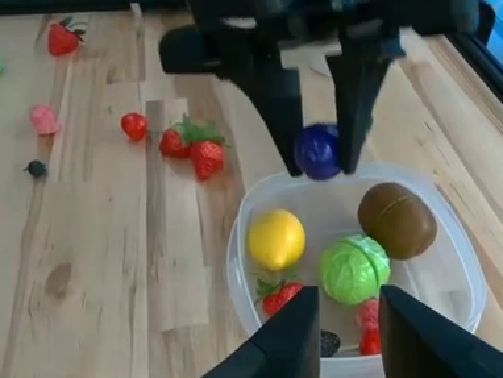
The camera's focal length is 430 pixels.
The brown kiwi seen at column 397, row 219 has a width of 4.5 cm.
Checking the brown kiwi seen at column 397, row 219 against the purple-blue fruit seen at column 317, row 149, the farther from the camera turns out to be the brown kiwi.
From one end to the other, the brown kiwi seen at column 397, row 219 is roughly 6.4 cm.
